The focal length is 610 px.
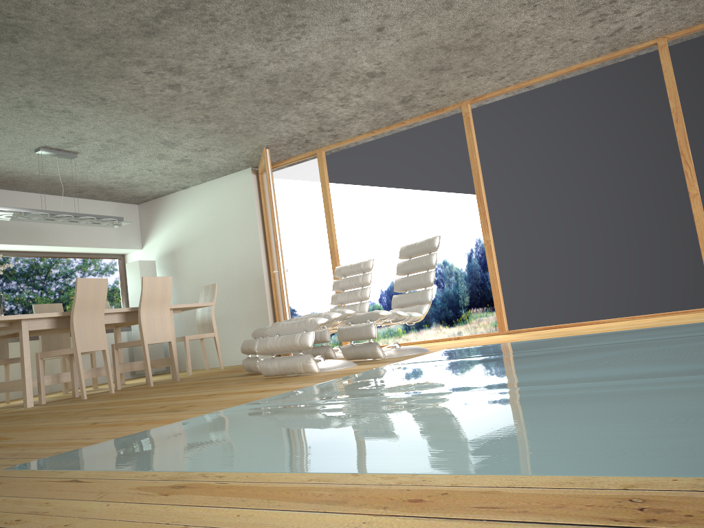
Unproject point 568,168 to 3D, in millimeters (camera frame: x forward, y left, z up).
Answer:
(5834, -2070, 737)

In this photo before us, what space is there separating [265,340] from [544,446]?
3.38 meters

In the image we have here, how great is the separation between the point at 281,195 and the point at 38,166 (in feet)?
58.1

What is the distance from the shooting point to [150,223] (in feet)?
28.6

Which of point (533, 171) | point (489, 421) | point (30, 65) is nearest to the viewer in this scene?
point (489, 421)

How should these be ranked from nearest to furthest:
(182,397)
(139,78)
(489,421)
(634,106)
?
(489,421)
(182,397)
(139,78)
(634,106)

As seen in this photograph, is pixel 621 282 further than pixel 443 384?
Yes

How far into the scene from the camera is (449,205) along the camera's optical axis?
646 centimetres

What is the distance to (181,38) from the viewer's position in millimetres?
4282

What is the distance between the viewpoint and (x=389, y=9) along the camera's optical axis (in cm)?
429

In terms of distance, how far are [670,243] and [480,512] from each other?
5152 millimetres

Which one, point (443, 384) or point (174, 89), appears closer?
point (443, 384)

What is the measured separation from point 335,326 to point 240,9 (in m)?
3.09

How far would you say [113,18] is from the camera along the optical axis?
12.9 ft

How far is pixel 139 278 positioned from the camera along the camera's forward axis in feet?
26.8

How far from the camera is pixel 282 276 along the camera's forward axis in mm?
6784

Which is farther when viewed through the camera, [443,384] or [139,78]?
[139,78]

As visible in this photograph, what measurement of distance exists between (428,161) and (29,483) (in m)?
5.46

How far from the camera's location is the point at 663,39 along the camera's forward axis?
17.8 feet

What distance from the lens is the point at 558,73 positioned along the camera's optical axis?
19.3 ft

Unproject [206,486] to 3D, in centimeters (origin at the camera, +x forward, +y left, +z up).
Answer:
(134, 32, -53)

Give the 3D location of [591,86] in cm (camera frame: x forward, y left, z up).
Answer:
(575, -226, 150)

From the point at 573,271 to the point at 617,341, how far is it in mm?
2314
